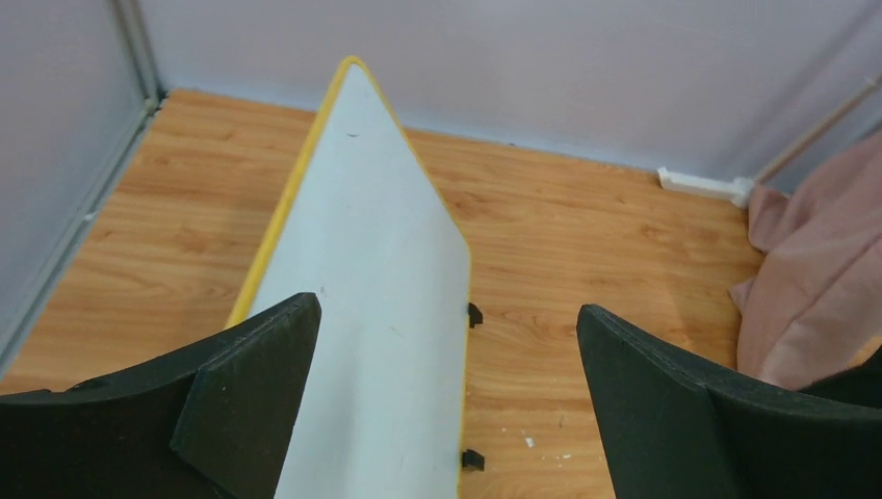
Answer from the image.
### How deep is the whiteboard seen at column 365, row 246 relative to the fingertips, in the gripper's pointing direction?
13.0 centimetres

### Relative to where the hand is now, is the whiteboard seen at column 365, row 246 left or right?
Left

